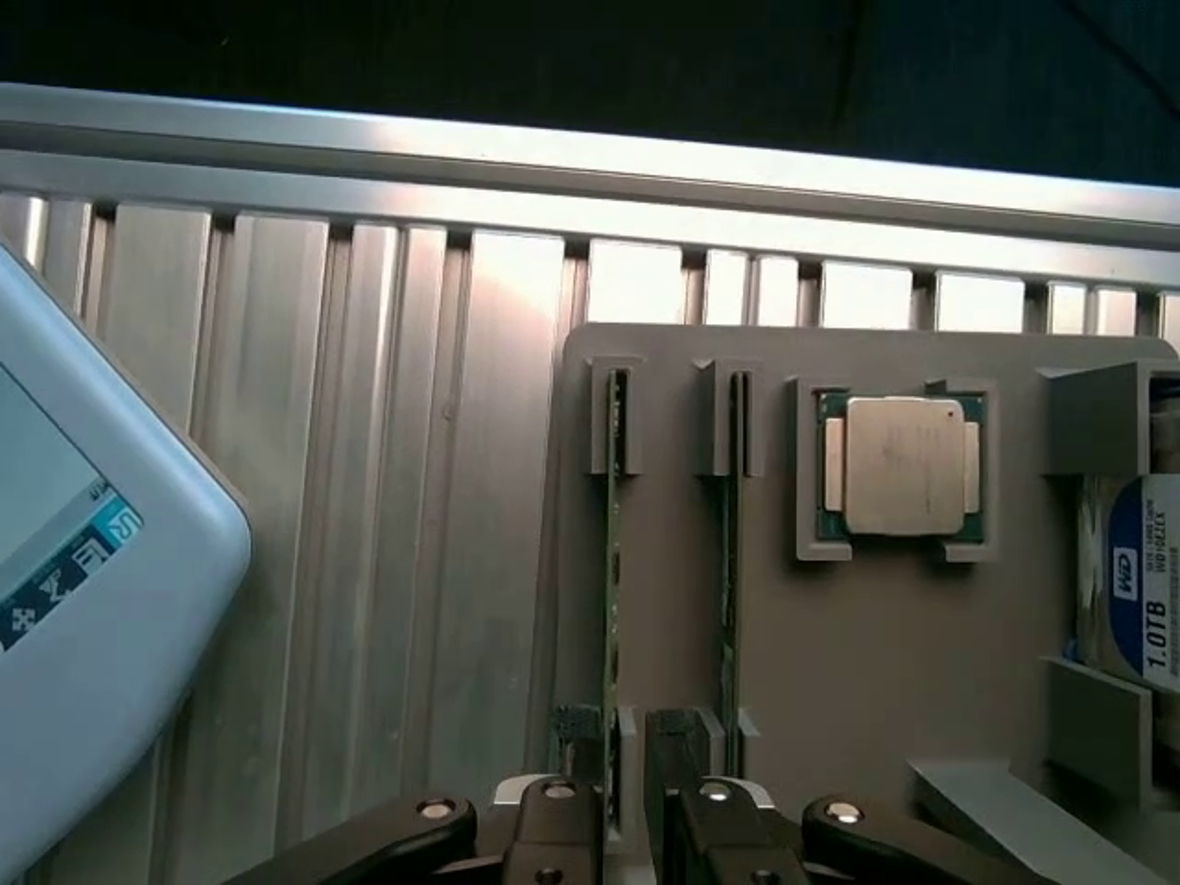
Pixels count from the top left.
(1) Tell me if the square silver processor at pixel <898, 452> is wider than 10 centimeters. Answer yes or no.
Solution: No
